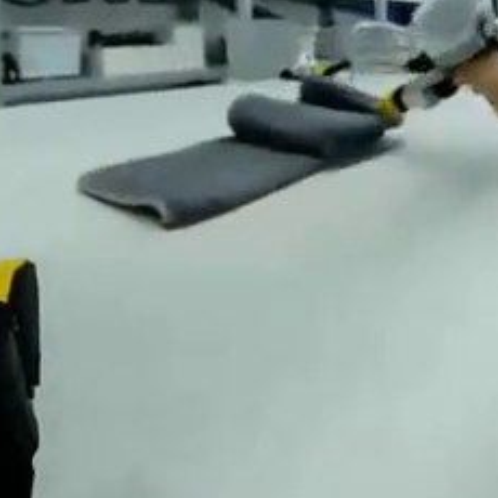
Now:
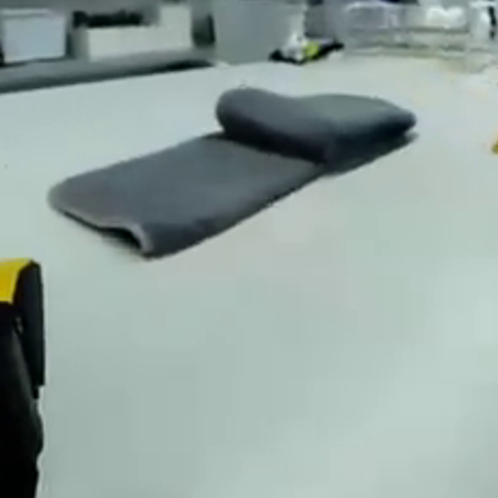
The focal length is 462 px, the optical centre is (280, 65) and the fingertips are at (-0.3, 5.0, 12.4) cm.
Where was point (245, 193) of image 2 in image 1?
[256, 179]
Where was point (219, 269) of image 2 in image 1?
[229, 251]
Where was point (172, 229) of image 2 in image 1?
[190, 207]
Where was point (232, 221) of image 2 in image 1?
[245, 201]
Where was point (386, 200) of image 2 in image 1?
[387, 193]
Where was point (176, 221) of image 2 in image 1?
[193, 200]
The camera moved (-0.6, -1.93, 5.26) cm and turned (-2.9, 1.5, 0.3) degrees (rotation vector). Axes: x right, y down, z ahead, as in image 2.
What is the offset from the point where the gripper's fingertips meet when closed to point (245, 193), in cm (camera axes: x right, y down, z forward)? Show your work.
Same point in image 1: (256, 179)
Lens distortion: small
Without the rotation = (256, 179) rotated by (2.9, -1.5, -0.3) degrees = (245, 155)
Shift in y = 155 − 193 = -38 px
Pixels from centre = 155 − 65 = 90 px
Depth = (focal length × move down − pixels from centre × move ahead) ÷ shift = (462 × (-1.93) − 90 × 5.26) ÷ (-38) = (-891.66 − 473.4) ÷ (-38) = -1365.06 ÷ (-38) = 35.9 cm
Right of the camera ≈ -2.8 cm
Down from the camera ≈ 10.3 cm
From the fingertips = (right, down, depth) − fingertips = (-2.8, 10.3, 35.9) − (-0.3, 5.0, 12.4) = (-2.5, 5.3, 23.5) cm
Would closing now pinch that exact spot? no
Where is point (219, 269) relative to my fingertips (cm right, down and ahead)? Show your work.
Same point in image 1: (229, 251)
Lens distortion: too large to triangulate
Depth by eye ≈ 26.8 cm
Right of the camera ≈ -3.8 cm
Down from the camera ≈ 12.8 cm
From the fingertips = (right, down, depth) − fingertips = (-3.8, 12.8, 26.8) − (-0.3, 5.0, 12.4) = (-3.5, 7.8, 14.4) cm
Would closing now pinch that exact spot? no
